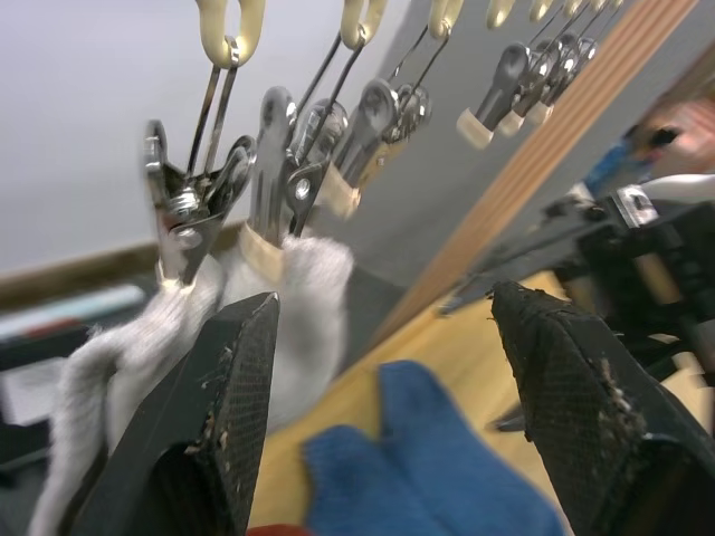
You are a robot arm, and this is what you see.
- Is the spot at (422, 333) more distant from the camera than 10 inches?
- Yes.
- Tell me if the spot at (596, 480) is beyond 1.1 inches from the camera.
- Yes.
- How far into the scene is the spot at (637, 18), counting from the camera? Tell me briefly.
- The camera is 15.8 inches from the spot at (637, 18).
- Looking at this photo, what's the depth of the spot at (478, 226)? Tell me briefly.
- 22.7 inches.
